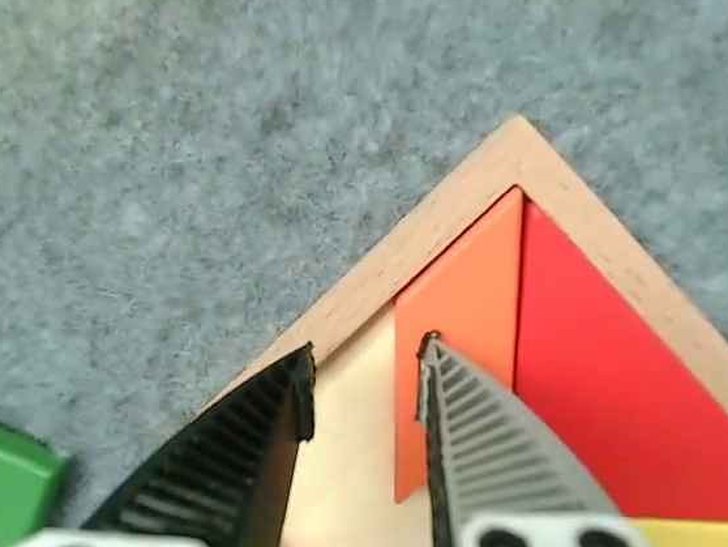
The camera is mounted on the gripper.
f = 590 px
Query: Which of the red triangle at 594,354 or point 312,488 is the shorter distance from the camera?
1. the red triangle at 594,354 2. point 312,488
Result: 1
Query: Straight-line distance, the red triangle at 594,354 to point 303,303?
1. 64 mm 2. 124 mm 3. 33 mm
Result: 1
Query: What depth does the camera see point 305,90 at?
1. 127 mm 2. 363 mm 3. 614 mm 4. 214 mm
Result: 1
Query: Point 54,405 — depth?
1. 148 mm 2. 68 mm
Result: 1
